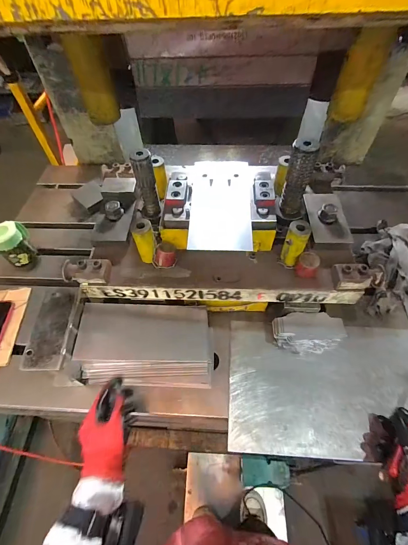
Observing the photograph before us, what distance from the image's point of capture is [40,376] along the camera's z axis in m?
0.72

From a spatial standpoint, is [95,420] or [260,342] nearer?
[95,420]

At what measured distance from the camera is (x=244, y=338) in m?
0.63

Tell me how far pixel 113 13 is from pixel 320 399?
632 millimetres

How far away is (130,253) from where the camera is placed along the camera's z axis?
1.976 ft

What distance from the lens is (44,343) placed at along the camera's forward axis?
20.21 inches

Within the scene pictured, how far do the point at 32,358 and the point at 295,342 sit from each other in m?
0.50

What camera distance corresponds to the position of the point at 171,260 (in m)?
0.58

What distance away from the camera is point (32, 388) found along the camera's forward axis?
2.329 feet

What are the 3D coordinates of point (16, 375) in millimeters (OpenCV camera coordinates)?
(-461, 252, 684)

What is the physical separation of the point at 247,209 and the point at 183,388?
0.39 meters

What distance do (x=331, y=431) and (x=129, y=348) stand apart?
43.8cm

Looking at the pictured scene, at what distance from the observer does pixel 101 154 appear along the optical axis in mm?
991

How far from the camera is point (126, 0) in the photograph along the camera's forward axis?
4.69 inches

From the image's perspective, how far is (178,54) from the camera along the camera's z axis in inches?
12.85

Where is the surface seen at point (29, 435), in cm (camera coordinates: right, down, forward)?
(-87.2, 81.3, 139.5)

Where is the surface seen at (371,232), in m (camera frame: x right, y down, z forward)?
(0.497, -0.119, 0.824)

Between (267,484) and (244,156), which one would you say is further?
(244,156)

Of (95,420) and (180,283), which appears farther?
(180,283)

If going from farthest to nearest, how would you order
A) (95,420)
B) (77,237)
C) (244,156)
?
(244,156) > (77,237) > (95,420)

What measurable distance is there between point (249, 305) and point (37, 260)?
23.42 inches

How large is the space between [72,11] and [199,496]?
4.698ft

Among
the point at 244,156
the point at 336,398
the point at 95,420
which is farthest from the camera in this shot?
the point at 244,156
